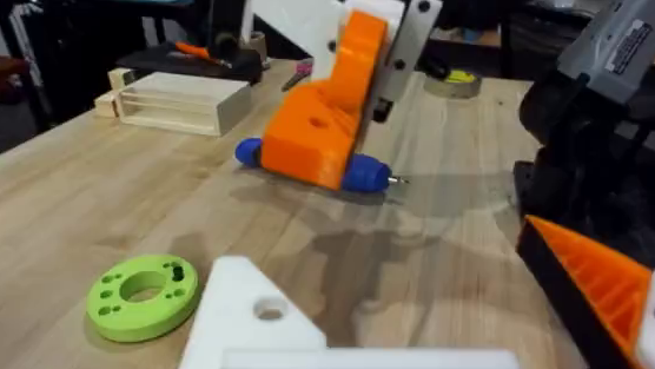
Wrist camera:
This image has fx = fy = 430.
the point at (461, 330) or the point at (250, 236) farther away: the point at (250, 236)
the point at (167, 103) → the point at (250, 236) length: 337 millimeters
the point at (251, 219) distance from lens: 475 millimeters
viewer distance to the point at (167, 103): 677 millimeters
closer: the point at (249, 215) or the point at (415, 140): the point at (249, 215)
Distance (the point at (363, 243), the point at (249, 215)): 135 millimeters
